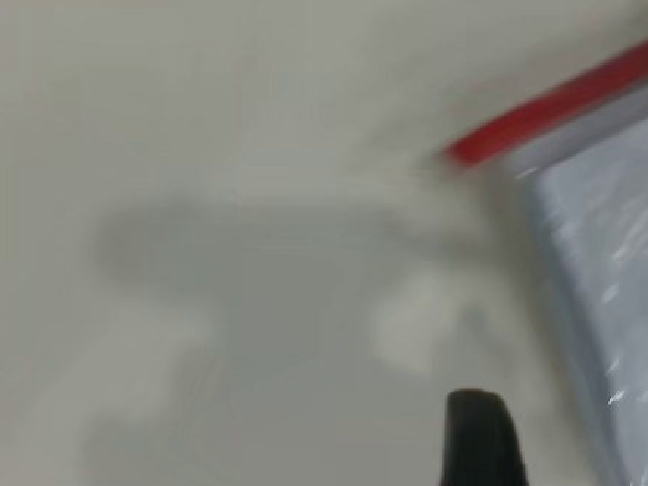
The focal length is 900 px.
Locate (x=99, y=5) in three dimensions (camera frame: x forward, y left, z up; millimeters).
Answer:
(285, 70, 74)

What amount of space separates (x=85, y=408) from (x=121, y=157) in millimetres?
80

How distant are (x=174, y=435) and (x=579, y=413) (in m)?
0.128

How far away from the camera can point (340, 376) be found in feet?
0.946

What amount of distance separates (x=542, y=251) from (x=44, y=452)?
168mm

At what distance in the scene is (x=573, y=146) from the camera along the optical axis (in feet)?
0.944

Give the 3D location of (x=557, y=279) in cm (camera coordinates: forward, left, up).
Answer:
(28.3, -7.4, -1.2)

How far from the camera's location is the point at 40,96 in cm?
28.4

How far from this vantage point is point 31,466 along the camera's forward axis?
0.930ft

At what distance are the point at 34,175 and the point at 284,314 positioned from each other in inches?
3.50

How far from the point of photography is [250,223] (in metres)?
0.286

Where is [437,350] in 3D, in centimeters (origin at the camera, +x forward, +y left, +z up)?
(29.0, -3.7, -3.5)

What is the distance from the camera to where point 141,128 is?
28.5 centimetres

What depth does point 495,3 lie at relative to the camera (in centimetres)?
29.2

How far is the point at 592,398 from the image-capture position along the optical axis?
0.911ft

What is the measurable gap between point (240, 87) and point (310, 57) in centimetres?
2.4

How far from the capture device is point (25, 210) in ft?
0.930

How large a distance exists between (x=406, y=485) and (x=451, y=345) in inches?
1.86
